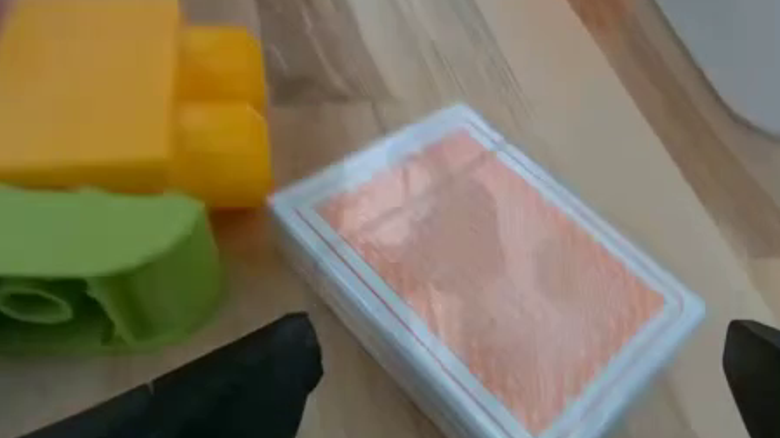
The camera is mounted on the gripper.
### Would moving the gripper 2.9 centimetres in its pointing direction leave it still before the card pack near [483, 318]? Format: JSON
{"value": false}

